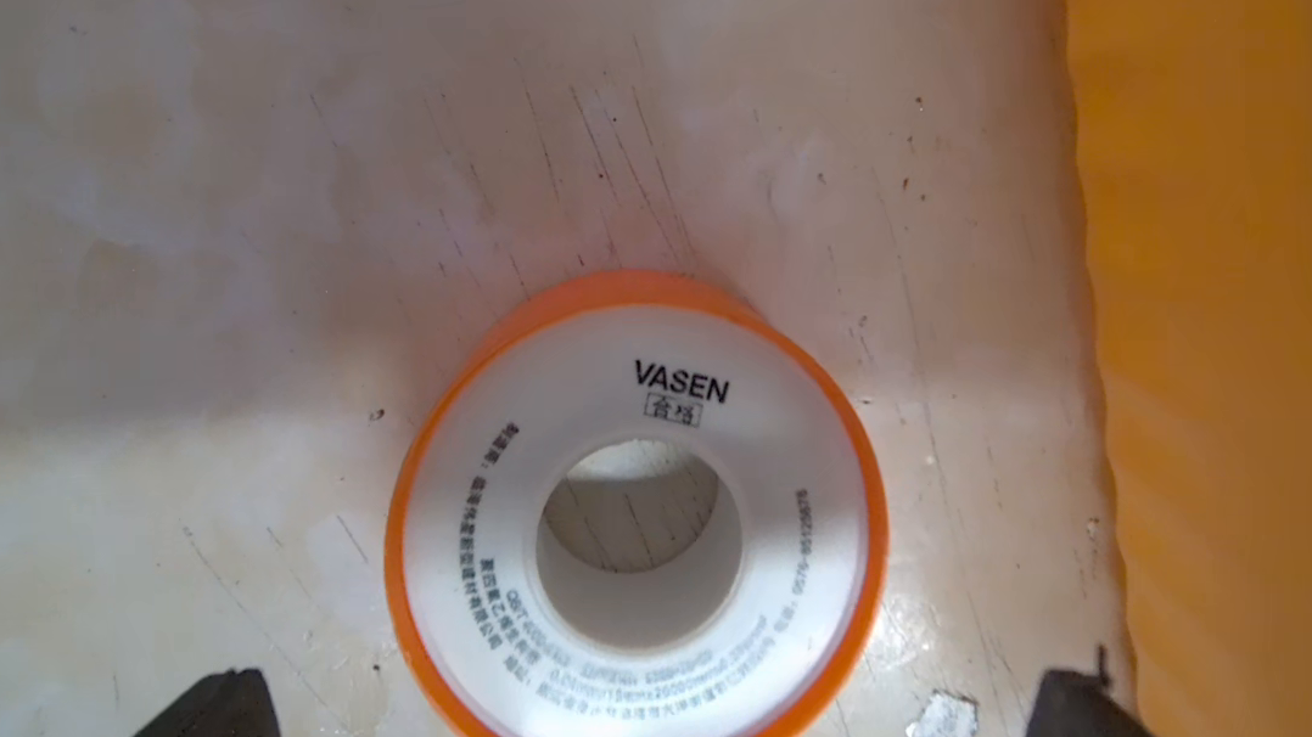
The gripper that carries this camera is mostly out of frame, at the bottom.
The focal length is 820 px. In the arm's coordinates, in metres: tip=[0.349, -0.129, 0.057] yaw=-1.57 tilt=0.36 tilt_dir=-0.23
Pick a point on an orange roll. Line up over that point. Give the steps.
Orange roll: at (634, 534)
Spot straight below the gripper: (609, 551)
Error right in the picture ~ 0.005 m
Error up in the picture ~ 0.002 m
Picture right, in the arm's axes = (cos(yaw), sin(yaw)) = (cos(-1.57), sin(-1.57)) = (0.001, -1.000)
Picture up, in the arm's axes = (-sin(yaw), cos(yaw)) = (1.000, 0.001)
Move = error right * picture right + error up * picture up = 0.005 * (0.001, -1.000) + 0.002 * (1.000, 0.001) = (0.002, -0.005) m
Goal = tip + move = (0.349, -0.129) + (0.002, -0.005) = (0.351, -0.134) m
Distance to move = sqrt(0.002**2 + (-0.005)**2) = 0.005 m
Lined up before moving (within 0.02 m)? 0.005 < 0.02, so yes
